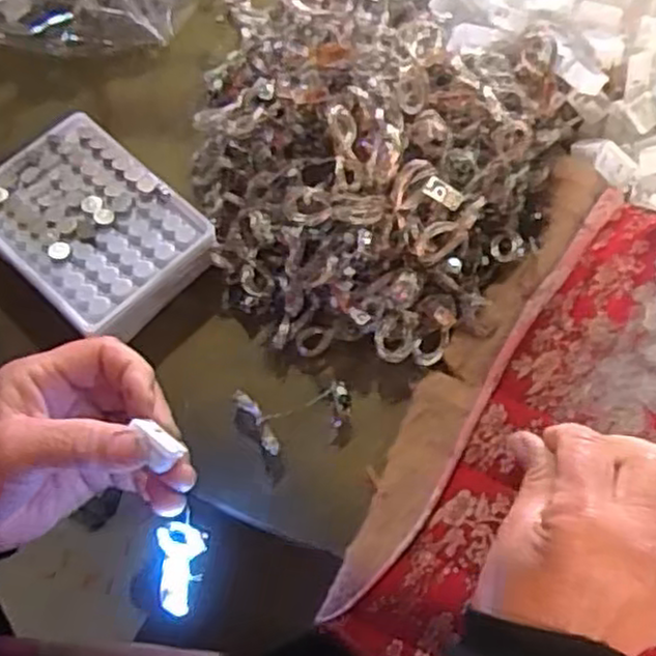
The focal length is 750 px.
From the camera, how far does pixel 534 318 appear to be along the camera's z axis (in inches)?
16.61

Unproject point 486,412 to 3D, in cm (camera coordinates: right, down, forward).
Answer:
(8.8, 4.7, 40.7)

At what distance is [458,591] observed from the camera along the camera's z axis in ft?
1.232

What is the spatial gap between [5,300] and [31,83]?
0.168 m

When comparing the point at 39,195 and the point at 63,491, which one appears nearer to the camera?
the point at 63,491

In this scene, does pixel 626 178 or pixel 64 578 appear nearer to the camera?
pixel 626 178

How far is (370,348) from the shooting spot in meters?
0.436

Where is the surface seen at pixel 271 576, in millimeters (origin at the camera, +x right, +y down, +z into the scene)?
(-84, 368, 1092)

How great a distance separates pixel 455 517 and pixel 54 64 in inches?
16.68

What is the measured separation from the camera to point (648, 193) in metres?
0.441

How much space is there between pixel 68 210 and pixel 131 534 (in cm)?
75.0

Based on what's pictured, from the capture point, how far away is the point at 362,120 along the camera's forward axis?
1.395ft

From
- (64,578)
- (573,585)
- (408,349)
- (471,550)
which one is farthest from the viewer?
(64,578)

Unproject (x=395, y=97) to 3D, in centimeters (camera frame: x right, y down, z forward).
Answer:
(3.8, -13.0, 43.0)

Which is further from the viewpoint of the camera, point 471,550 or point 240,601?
point 240,601

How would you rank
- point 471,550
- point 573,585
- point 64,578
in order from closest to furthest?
1. point 573,585
2. point 471,550
3. point 64,578

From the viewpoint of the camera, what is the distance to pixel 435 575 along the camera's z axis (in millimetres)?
379

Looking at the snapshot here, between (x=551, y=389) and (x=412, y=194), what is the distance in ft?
0.440

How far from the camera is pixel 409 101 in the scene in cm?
43.3

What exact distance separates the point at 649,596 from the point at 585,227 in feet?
0.684

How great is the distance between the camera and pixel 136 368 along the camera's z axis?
383 millimetres

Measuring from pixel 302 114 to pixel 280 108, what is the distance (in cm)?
2.1

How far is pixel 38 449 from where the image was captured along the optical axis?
350 mm
